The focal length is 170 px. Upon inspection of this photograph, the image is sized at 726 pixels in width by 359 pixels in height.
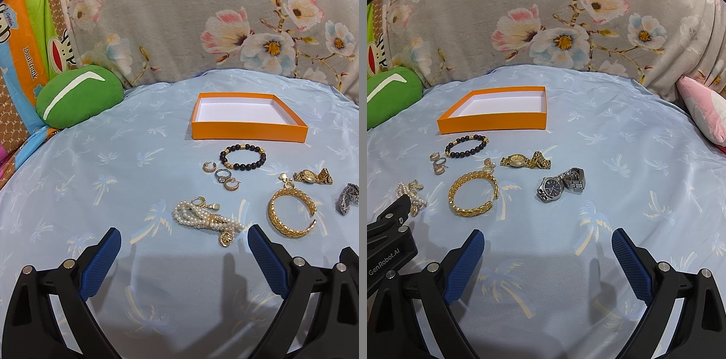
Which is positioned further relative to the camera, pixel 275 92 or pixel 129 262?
pixel 275 92

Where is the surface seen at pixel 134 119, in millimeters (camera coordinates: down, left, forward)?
(-152, 116, 404)

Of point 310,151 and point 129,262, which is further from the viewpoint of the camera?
point 310,151

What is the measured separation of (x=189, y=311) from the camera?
10.1cm

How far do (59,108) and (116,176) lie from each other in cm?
46.5

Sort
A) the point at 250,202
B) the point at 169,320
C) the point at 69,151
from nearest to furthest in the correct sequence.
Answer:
the point at 169,320 < the point at 250,202 < the point at 69,151

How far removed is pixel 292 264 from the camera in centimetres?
6.2

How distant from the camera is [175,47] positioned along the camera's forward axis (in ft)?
1.59

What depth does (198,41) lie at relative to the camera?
17.93 inches

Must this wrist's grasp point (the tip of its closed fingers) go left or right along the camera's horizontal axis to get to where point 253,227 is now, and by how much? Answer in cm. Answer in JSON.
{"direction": "right", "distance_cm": 4.8}

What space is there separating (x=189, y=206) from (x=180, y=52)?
23.46 inches

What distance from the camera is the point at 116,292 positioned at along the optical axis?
117 millimetres

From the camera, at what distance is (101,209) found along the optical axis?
0.19 metres

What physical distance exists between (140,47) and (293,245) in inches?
28.09

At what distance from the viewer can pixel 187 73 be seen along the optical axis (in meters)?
0.57

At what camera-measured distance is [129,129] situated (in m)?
0.36

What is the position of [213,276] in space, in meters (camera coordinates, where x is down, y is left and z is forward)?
(0.079, -0.027, 0.120)

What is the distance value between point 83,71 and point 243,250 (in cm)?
78.3

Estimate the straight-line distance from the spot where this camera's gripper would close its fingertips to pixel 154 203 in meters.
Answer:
0.07

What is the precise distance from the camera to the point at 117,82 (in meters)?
0.58

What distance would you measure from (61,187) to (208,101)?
0.40 metres

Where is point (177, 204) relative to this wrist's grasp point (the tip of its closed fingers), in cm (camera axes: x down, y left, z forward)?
(-0.8, 0.5, 5.3)

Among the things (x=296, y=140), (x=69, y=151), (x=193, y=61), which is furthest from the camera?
(x=193, y=61)

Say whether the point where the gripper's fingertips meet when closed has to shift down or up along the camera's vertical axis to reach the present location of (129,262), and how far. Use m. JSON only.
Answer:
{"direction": "down", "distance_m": 0.041}

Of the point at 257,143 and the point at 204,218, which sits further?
the point at 257,143

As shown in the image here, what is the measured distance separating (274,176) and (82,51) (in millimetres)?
851

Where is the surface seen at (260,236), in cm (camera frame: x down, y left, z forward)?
(3.6, -5.0, 9.3)
